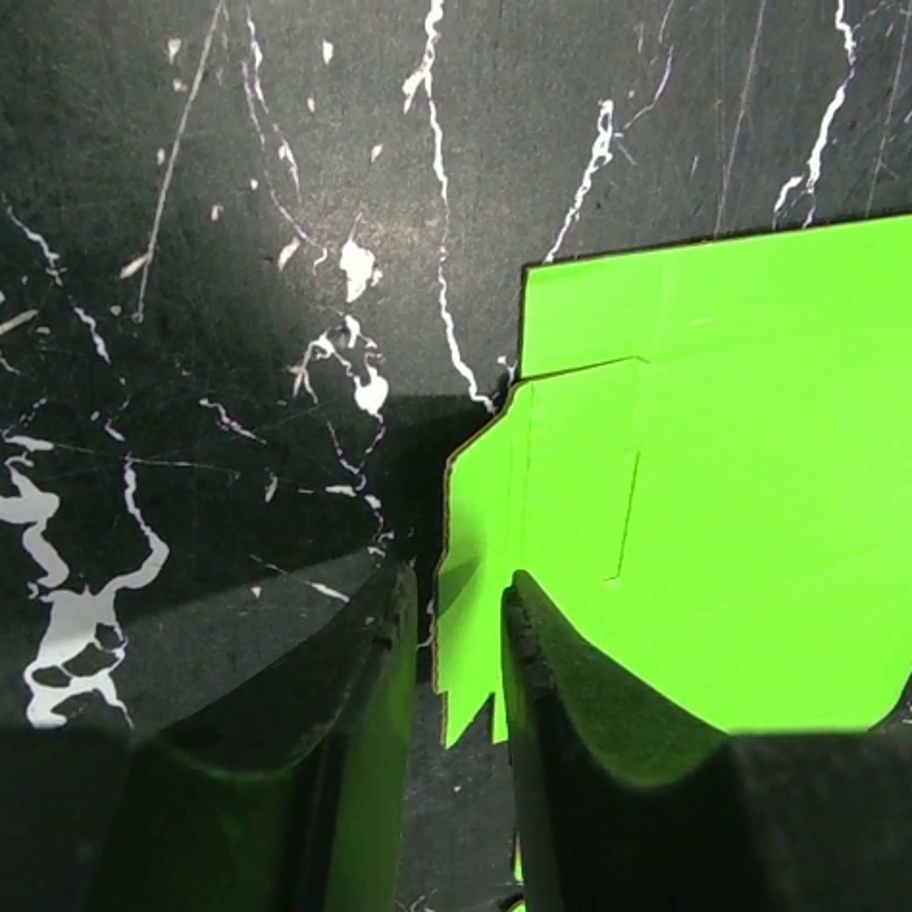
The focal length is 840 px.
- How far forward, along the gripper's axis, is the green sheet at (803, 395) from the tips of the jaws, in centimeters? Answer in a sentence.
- The along-axis distance from the fingertips to the green sheet at (803, 395) works out to 5.1cm.
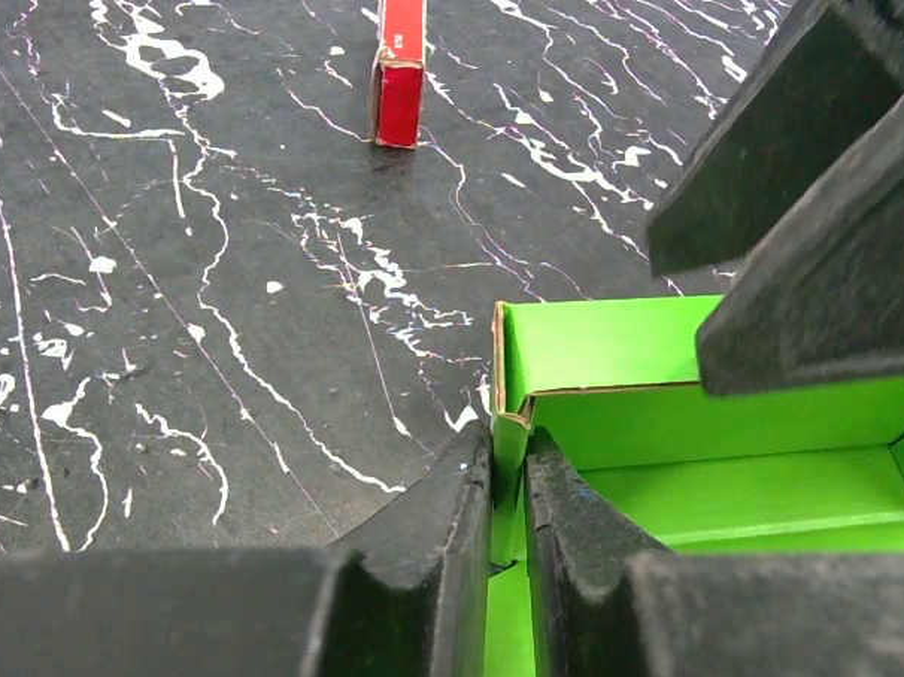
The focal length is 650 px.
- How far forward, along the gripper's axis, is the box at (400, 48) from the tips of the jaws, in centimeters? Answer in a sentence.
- The along-axis distance from the fingertips to the box at (400, 48) works out to 13.9cm.
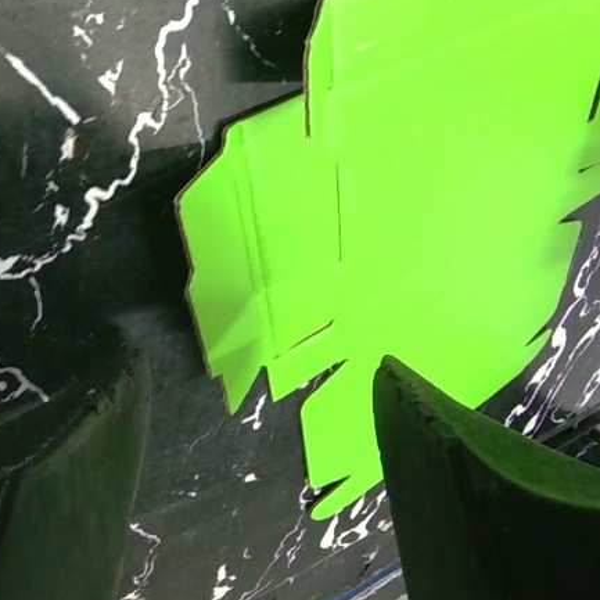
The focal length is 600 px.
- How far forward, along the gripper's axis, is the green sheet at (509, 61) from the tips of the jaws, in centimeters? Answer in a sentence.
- The along-axis distance from the fingertips to the green sheet at (509, 61) works out to 8.5cm.
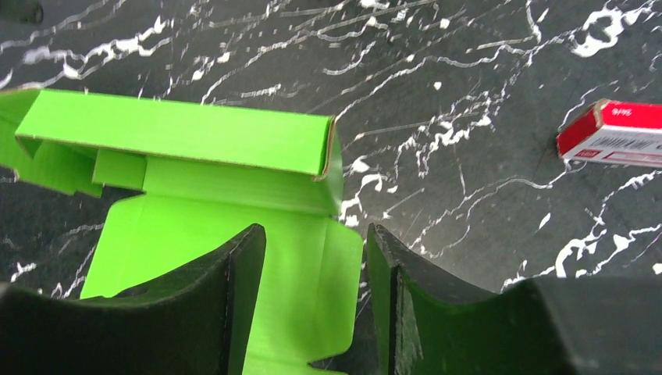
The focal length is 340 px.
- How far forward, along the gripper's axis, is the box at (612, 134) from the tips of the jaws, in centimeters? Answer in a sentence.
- The along-axis distance from the fingertips to the box at (612, 134) works out to 4.3cm.
